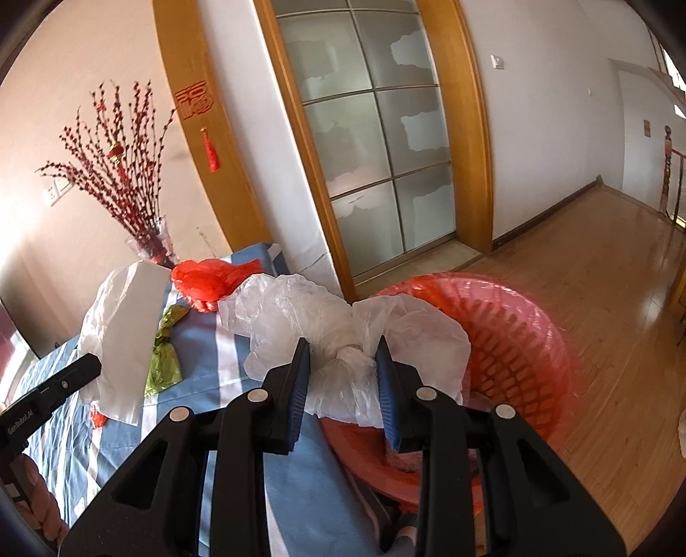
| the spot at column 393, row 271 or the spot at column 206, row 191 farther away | the spot at column 393, row 271 |
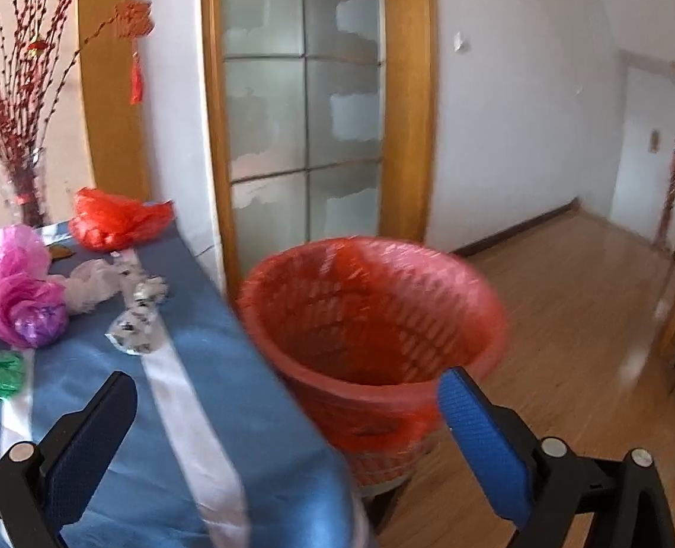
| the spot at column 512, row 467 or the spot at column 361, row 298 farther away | the spot at column 361, row 298 |
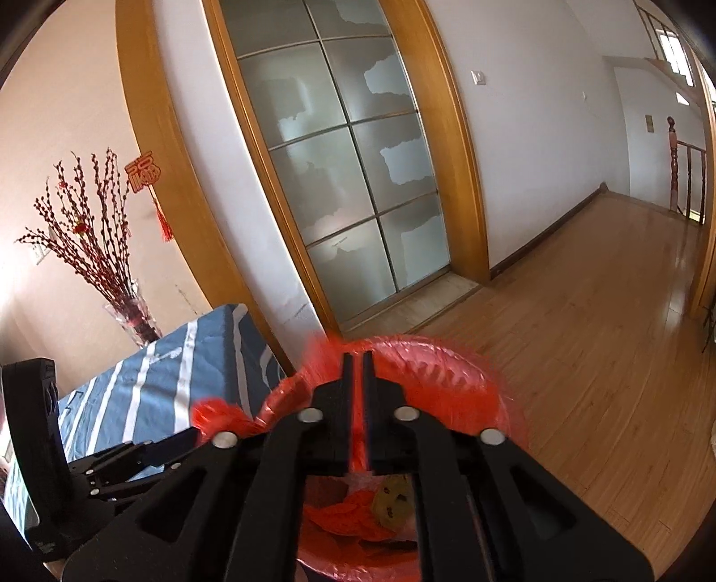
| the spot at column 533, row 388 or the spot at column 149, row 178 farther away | the spot at column 533, row 388 |
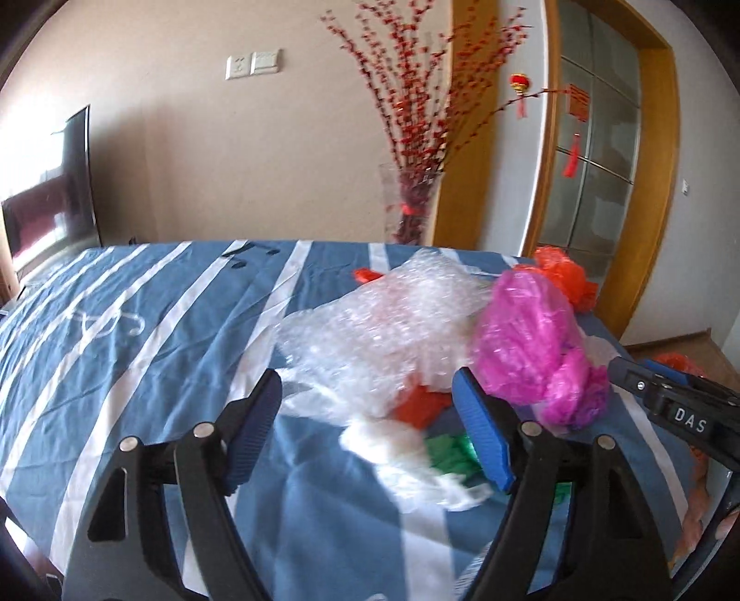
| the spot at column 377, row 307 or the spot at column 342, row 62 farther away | the spot at column 342, row 62 |
